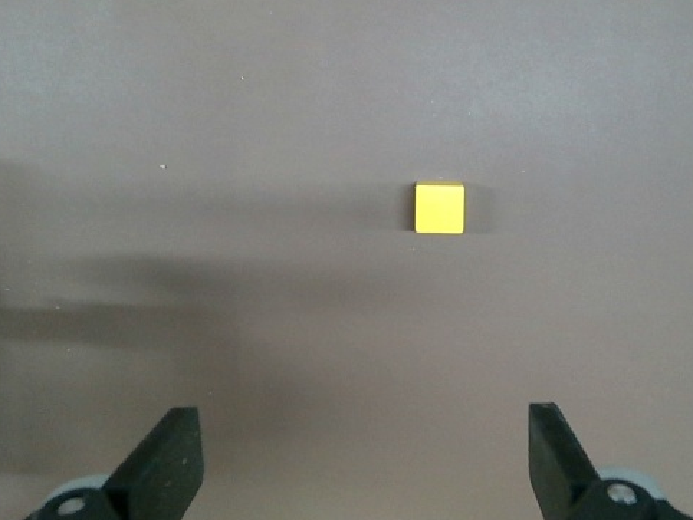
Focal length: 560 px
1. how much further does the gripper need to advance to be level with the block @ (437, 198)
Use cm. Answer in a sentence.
Projected onto the approach axis, the distance from the fingertips to the block @ (437, 198) comes to 41.9 centimetres.
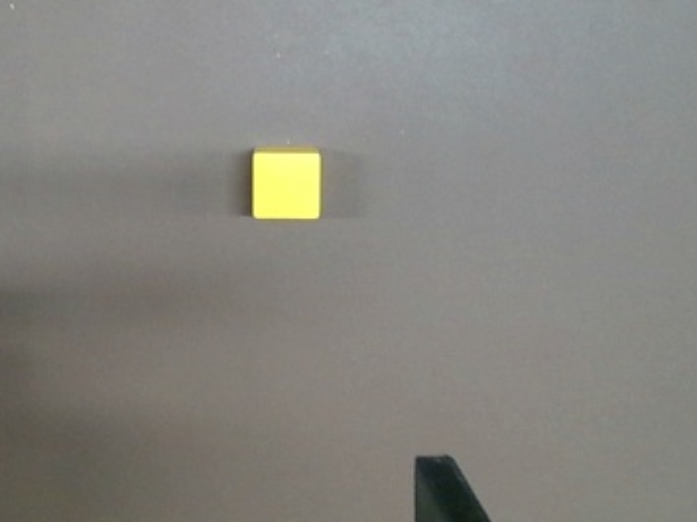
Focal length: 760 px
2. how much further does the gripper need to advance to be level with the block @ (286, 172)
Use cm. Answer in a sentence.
Projected onto the approach axis, the distance from the fingertips to the block @ (286, 172) comes to 41.3 centimetres.
